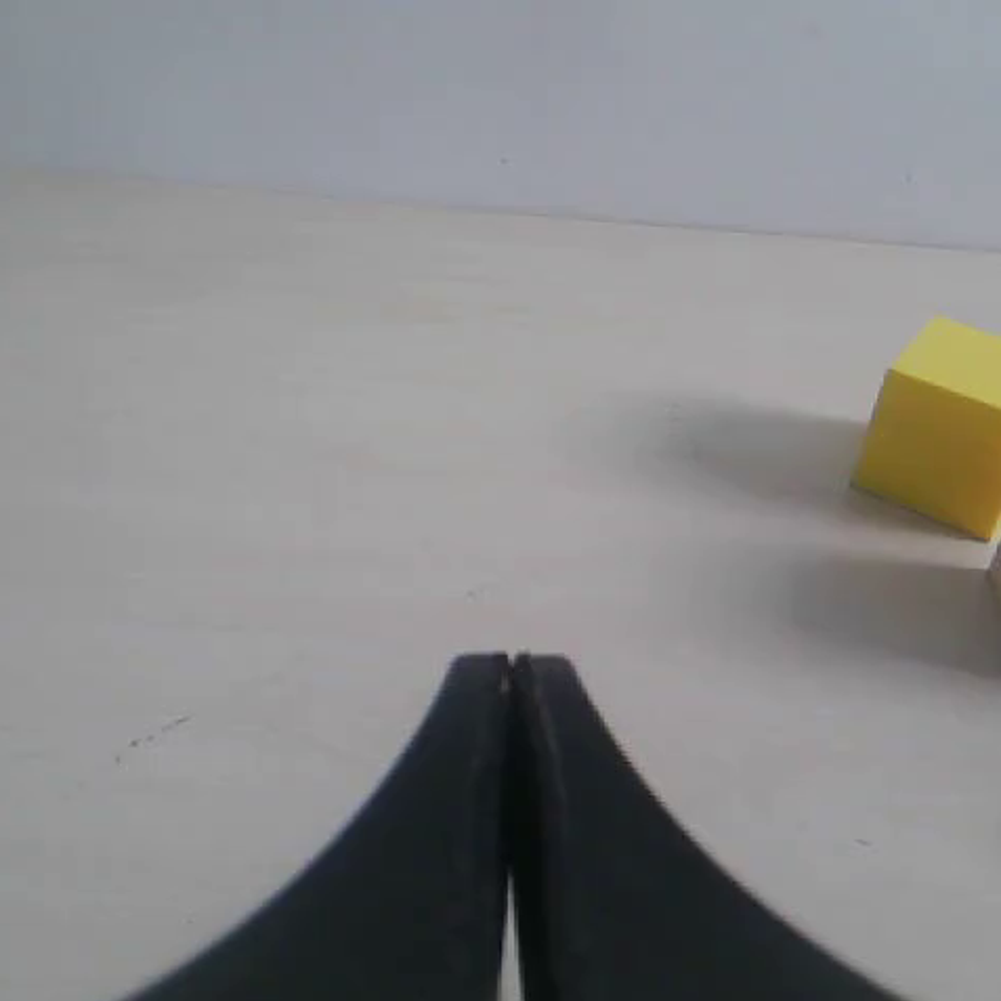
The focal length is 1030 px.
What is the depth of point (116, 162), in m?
0.657
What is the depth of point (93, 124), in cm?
64.3
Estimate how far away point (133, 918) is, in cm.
27.2
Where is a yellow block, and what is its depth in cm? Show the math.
Position in the image: (962, 429)
Endpoints: (919, 513), (995, 336)
Apparent span = √((995 − 919)² + (513 − 336)²) = 193 px
Physical span ≈ 8.2 cm
Depth = focal length × physical span ÷ apparent span = 1030 × 8.2 ÷ 193 = 43.8 cm
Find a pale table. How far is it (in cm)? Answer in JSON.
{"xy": [261, 525], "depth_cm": 40.1}
